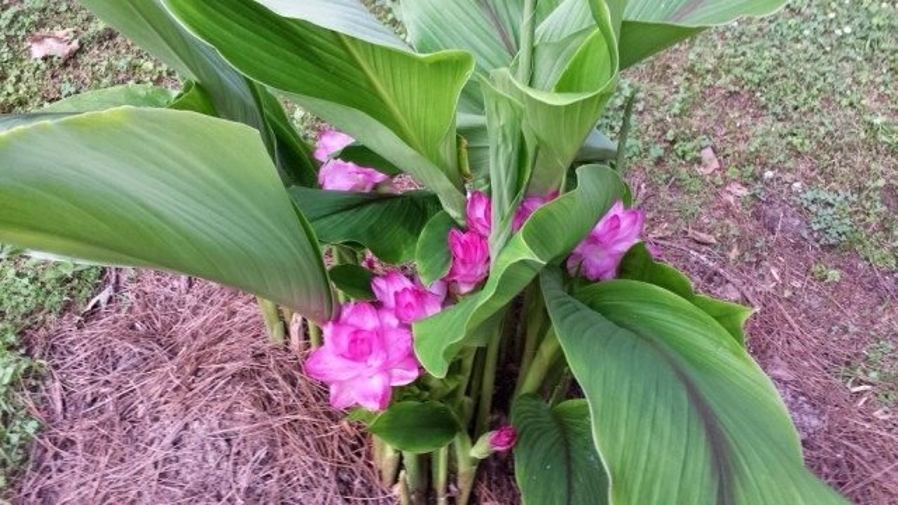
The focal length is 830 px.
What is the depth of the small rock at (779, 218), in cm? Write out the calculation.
Edge pixels: (758, 218), (806, 223)
True size: about 10.7 cm
Size in pixels = sqrt((806 - 758)^2 + (223 - 218)^2) = 48 px
Depth = focal length * true size / size in pixels = 830 * 10.7 / 48 = 185.0 cm
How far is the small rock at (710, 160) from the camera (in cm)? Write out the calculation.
Edge pixels: (709, 146), (709, 174)
True size: about 6.4 cm
Size in pixels = 174 - 146 = 28 px
Depth = focal length * true size / size in pixels = 830 * 6.4 / 28 = 189.7 cm
